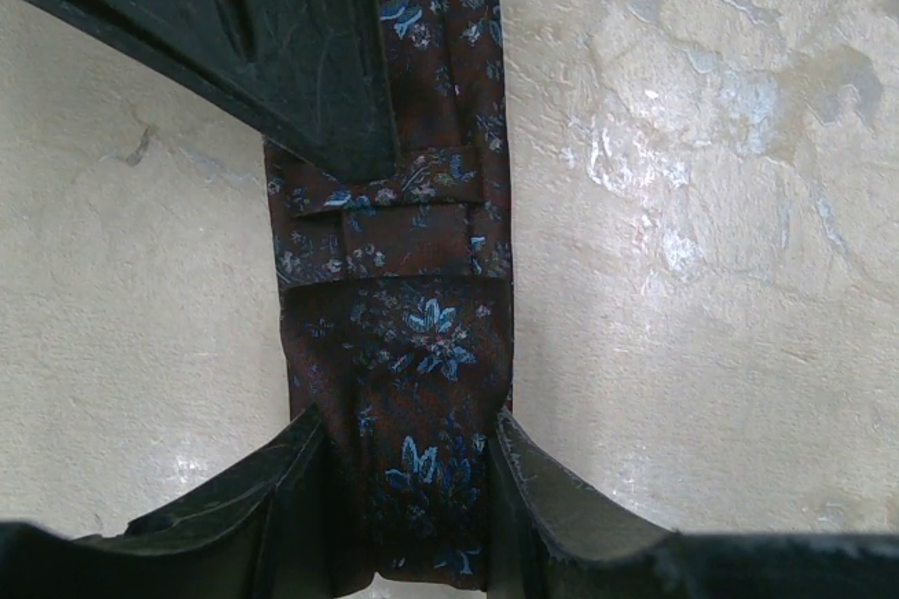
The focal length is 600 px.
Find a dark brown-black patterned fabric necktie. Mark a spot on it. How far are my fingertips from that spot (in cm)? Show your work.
Where the fingertips would meet: pixel (413, 408), depth: about 14.8 cm
Dark brown-black patterned fabric necktie: pixel (393, 249), depth: about 13.9 cm
Ahead = object depth - fingertip depth = 13.9 - 14.8 = -0.9 cm
Right of the fingertips: about -0.4 cm
Down from the fingertips: about -3.9 cm
Total distance = sqrt(ahead^2 + right^2 + down^2) = sqrt((-0.9)^2 + (-0.4)^2 + (-3.9)^2) = 4.0 cm
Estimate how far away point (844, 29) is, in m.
0.166
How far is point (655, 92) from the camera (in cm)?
16.5
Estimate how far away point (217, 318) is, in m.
0.163
